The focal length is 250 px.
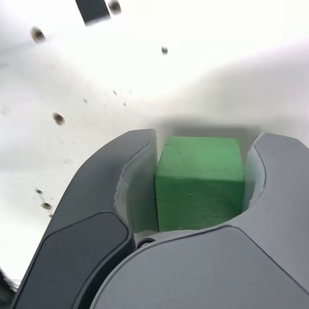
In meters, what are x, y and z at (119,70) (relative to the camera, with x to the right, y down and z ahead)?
(-0.026, -0.062, 0.186)

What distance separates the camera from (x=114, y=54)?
181 mm

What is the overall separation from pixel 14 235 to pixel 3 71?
0.227 m

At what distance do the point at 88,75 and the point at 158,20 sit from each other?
67mm

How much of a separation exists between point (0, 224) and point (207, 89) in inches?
12.31

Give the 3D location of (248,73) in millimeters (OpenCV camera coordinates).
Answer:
(63, -54, 168)

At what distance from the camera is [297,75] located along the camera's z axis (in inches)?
6.36

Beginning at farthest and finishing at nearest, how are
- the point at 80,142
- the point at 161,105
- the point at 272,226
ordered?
the point at 80,142
the point at 161,105
the point at 272,226

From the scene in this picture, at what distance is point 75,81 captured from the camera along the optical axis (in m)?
0.198

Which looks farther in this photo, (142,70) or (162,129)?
(162,129)

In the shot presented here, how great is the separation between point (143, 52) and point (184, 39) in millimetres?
30

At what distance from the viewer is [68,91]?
204mm

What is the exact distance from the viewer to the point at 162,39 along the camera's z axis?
169mm

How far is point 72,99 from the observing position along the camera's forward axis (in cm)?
20.7

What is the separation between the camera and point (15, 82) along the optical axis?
0.691ft

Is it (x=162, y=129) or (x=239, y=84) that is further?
(x=162, y=129)

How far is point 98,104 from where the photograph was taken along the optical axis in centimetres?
20.4

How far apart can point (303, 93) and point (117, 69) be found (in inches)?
5.10

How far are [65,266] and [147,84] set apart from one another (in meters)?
0.149

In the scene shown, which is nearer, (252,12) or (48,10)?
(252,12)

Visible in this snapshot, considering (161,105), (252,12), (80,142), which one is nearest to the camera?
(252,12)

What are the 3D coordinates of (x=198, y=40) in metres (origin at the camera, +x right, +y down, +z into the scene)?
(0.029, -0.075, 0.164)

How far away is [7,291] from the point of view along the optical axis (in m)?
1.181
